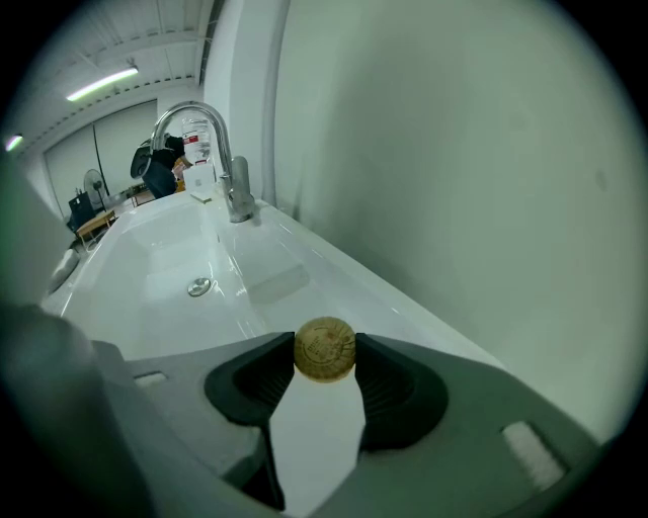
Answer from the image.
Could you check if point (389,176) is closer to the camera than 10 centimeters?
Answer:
no
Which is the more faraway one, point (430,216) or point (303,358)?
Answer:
point (430,216)
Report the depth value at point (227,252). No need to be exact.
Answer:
26 centimeters
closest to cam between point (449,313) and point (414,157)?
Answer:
point (414,157)
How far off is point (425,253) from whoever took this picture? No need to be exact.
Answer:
22 centimeters
